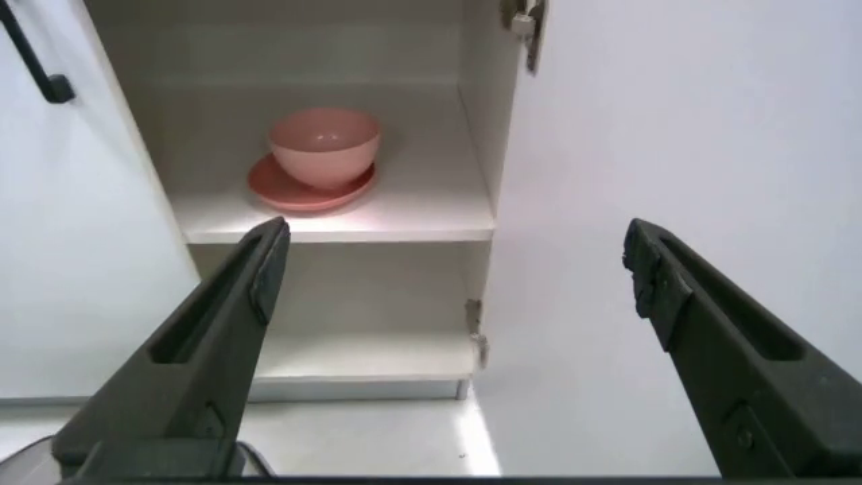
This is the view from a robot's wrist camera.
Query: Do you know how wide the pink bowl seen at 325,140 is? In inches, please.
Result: 4.8 in
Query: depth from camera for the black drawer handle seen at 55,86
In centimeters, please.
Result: 35.5 cm
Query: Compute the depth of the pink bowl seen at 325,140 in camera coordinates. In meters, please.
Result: 0.606 m
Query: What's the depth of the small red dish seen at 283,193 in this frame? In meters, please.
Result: 0.536 m
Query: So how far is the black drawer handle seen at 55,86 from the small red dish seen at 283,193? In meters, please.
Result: 0.230 m
